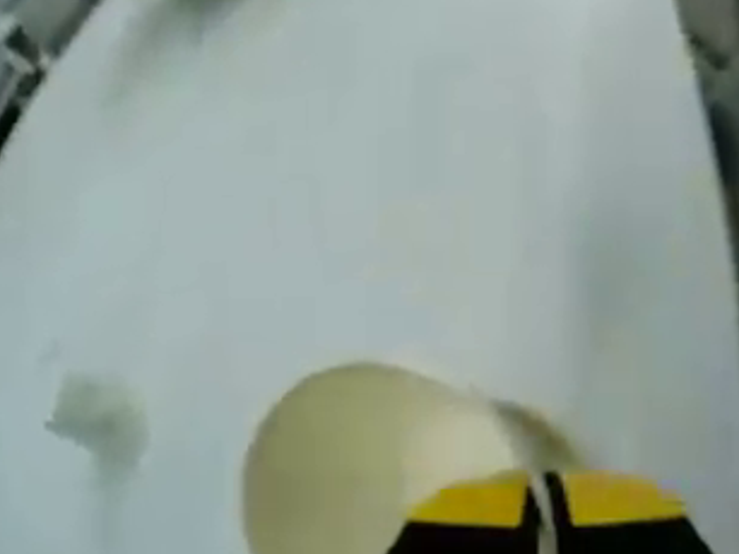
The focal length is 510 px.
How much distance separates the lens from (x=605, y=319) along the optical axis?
0.26 meters

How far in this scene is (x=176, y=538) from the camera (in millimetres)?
322

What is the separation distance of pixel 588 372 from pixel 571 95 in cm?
20.3

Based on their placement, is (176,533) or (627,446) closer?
(627,446)

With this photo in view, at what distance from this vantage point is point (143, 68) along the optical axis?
66.5 cm

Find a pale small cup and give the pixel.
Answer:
[97, 413]

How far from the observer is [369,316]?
325mm

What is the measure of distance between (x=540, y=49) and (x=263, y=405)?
1.105 ft

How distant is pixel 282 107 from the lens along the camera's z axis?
18.12 inches

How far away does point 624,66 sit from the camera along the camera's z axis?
0.33 m

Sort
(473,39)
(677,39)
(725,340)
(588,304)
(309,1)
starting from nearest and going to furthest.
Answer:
(725,340) → (588,304) → (677,39) → (473,39) → (309,1)

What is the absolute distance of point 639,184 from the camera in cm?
28.3

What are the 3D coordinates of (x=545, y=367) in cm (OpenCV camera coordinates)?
(9.4, 5.0, 26.5)

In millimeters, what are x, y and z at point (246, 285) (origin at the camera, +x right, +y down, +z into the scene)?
(-94, 7, 382)

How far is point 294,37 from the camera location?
0.52 m

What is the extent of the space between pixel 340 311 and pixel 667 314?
202mm

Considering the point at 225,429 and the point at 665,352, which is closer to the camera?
the point at 665,352

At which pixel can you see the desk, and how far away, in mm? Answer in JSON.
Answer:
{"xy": [386, 119], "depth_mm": 395}

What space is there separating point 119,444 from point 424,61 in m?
0.41
